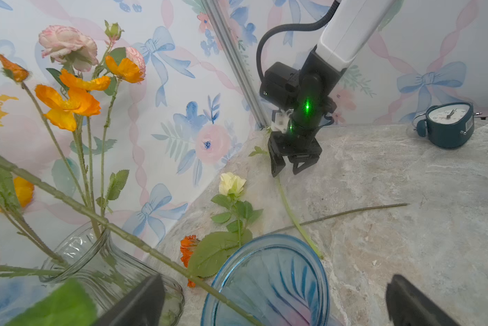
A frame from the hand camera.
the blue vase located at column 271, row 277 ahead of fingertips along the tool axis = 7.8cm
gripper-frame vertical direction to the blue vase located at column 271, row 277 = down
